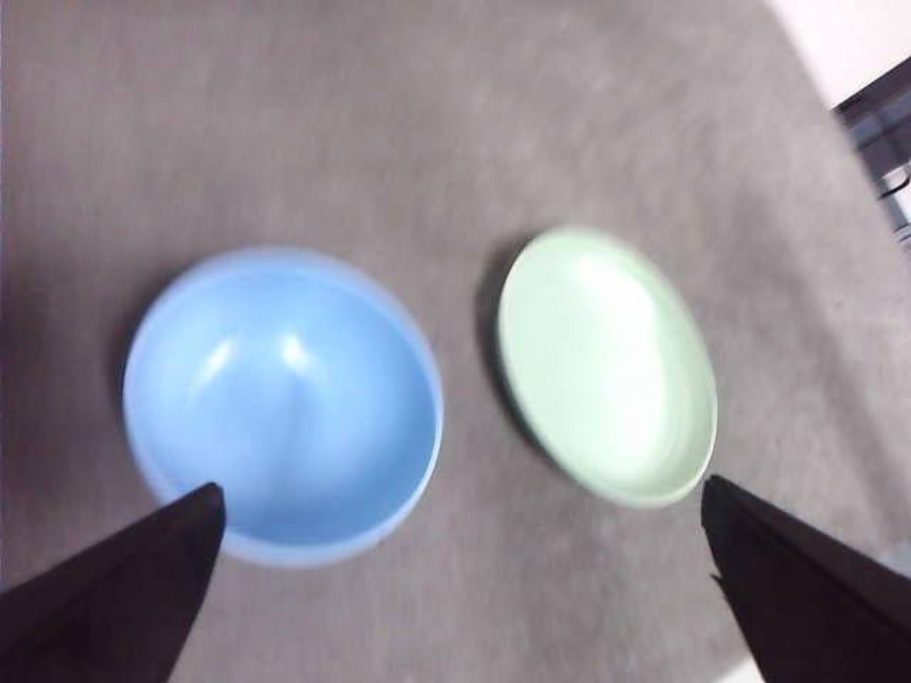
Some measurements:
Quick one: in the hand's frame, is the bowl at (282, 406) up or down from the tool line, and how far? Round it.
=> down: 7 cm
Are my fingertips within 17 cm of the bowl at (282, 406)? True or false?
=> false
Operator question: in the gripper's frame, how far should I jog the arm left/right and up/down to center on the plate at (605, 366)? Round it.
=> right: 10 cm and down: 11 cm
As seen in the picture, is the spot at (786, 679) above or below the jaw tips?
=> below
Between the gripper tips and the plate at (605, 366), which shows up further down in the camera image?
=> the gripper tips
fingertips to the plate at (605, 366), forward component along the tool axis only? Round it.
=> 33 cm
